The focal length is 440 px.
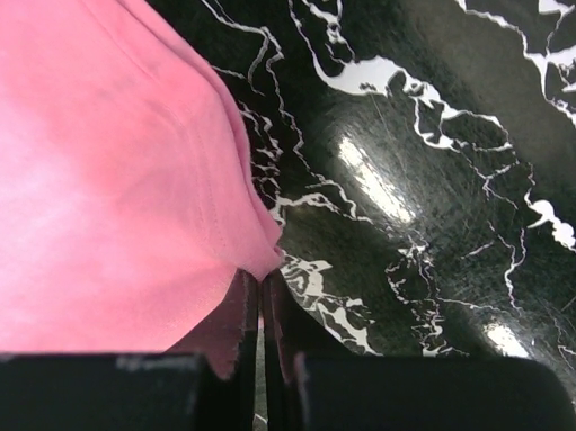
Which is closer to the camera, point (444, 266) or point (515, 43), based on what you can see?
point (515, 43)

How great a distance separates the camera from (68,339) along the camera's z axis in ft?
0.725

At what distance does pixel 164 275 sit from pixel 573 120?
18.8 cm

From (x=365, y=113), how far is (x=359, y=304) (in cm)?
9.2

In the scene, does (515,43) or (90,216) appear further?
(90,216)

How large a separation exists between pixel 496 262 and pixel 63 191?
0.202 m

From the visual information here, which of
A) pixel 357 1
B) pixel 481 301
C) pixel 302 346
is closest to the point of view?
pixel 302 346

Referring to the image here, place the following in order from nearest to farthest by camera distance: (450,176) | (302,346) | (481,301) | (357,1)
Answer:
(302,346), (357,1), (450,176), (481,301)

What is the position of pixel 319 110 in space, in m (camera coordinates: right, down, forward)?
(0.013, -0.044, 0.187)

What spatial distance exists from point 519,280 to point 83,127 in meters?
0.209

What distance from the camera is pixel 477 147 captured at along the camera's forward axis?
191mm

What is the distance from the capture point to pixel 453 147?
0.191 meters

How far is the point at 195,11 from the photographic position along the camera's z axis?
17.5 centimetres

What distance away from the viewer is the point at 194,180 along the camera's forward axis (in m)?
0.186

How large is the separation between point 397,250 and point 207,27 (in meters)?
0.128

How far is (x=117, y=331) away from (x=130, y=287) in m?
0.028

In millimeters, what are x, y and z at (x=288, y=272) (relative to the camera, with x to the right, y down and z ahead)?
(0, 28, 213)

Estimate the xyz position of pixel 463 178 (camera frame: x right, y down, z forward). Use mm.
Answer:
(76, -16, 196)

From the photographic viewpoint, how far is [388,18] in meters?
0.174

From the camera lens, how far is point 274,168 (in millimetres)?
196

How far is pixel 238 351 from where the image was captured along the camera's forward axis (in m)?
0.079

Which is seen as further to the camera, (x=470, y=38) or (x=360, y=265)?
(x=360, y=265)

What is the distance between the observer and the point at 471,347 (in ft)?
0.738
